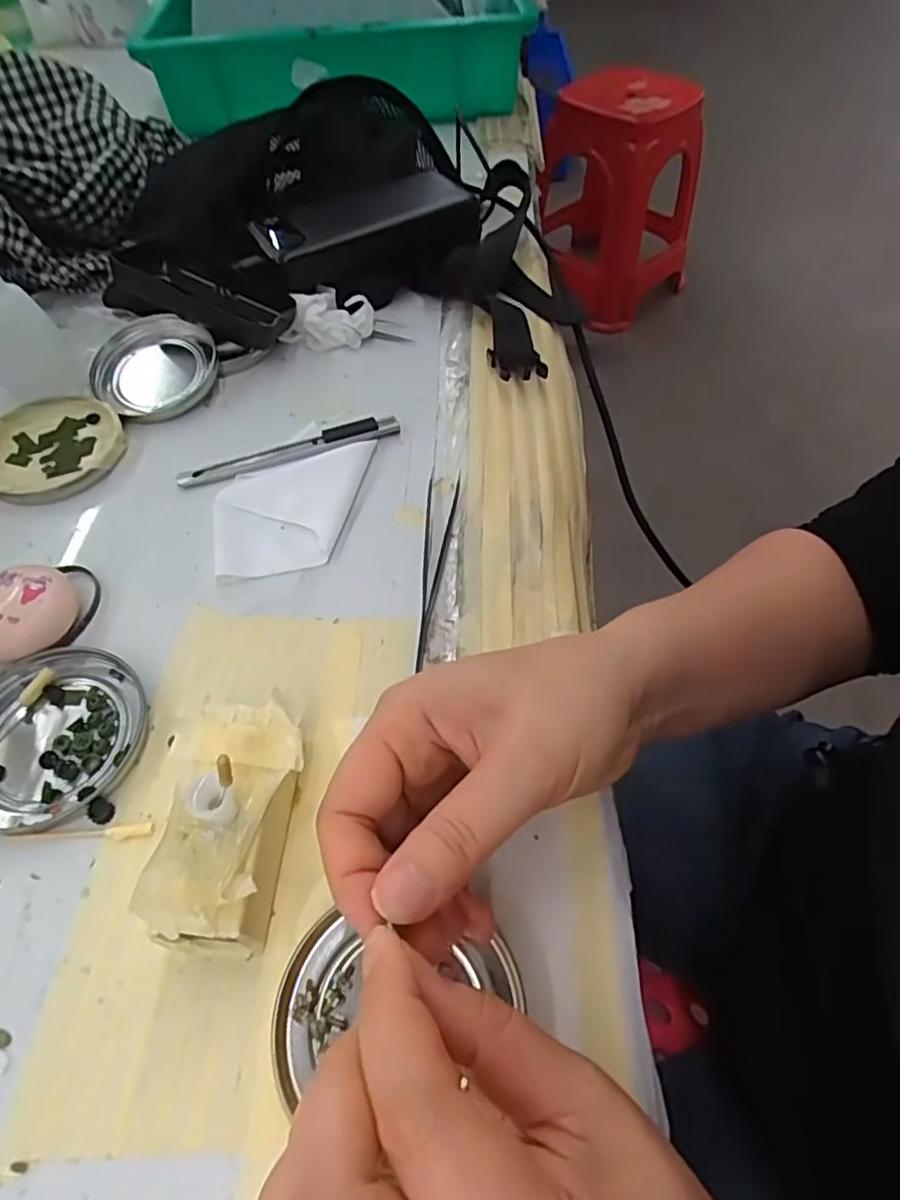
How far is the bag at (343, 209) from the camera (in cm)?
44.9
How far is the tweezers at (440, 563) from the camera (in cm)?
31.9
